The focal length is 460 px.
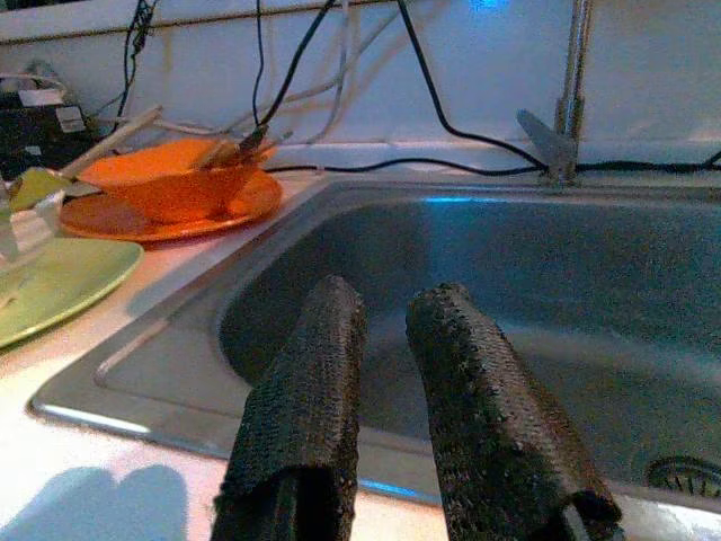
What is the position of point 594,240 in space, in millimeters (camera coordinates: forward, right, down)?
(455, 238, -27)

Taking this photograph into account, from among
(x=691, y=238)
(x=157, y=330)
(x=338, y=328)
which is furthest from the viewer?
(x=691, y=238)

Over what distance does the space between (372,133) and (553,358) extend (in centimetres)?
34.8

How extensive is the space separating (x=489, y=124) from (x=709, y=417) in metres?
0.368

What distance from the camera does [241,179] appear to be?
1.430 ft

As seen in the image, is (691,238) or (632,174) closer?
(691,238)

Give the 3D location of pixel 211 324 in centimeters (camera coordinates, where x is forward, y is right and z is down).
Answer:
(27.9, -9.2, 3.5)

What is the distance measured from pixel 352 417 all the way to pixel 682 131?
565 mm

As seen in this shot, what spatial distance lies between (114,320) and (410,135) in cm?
41.0

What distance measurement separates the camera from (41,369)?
0.246 m

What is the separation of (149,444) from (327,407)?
16.1cm

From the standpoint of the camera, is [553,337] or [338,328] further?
[553,337]

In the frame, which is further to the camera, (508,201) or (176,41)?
(176,41)

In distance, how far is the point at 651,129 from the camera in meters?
0.487

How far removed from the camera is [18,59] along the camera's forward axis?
719 millimetres

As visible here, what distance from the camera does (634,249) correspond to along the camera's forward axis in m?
0.444

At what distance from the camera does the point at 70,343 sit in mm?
269

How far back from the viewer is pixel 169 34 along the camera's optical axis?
1.979 ft

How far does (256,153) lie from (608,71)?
1.237ft

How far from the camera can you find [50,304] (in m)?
0.305

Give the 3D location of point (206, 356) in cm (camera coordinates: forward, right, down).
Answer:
(24.5, -8.3, 4.9)

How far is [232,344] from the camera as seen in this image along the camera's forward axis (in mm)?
289

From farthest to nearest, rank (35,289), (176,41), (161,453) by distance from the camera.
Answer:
(176,41) → (35,289) → (161,453)
